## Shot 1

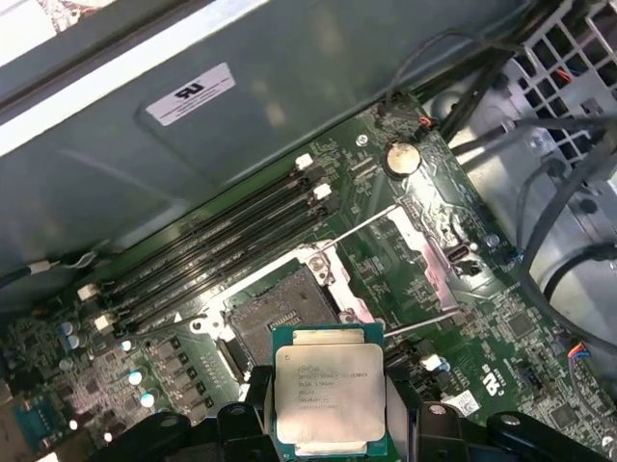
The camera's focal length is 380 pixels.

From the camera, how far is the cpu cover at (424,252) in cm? approximately 23.3 cm
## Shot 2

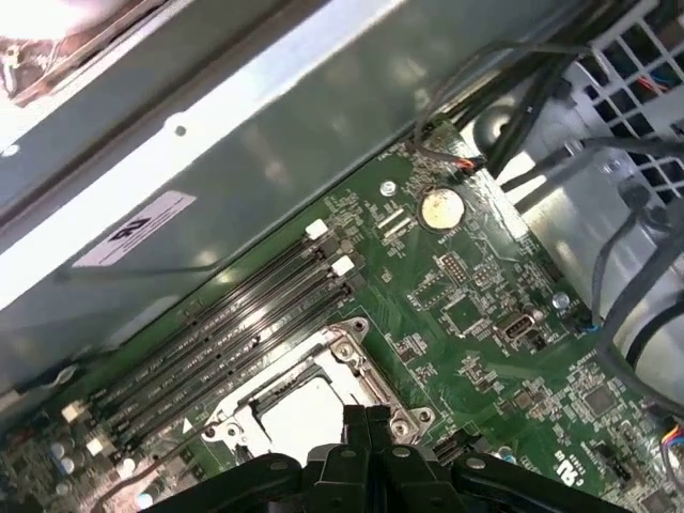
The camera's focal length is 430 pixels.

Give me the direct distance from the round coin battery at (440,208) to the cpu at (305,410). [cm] approximately 11.7 cm
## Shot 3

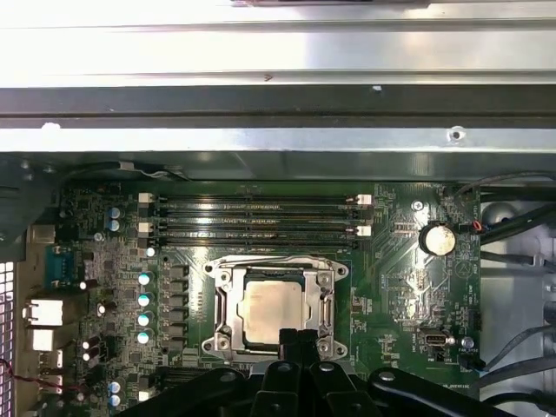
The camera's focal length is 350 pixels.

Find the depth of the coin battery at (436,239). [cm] approximately 23.4 cm
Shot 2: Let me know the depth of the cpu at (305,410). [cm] approximately 20.6 cm
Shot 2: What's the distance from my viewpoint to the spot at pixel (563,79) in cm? approximately 21.4 cm
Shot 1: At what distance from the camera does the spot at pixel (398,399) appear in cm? approximately 12.6 cm
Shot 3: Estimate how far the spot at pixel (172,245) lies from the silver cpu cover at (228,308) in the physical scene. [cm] approximately 6.0 cm
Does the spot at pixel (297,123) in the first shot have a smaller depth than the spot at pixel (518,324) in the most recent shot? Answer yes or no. yes
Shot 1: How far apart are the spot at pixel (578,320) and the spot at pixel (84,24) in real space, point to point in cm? approximately 29.2 cm
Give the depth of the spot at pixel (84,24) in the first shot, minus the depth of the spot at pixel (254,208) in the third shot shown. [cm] -15.6 cm
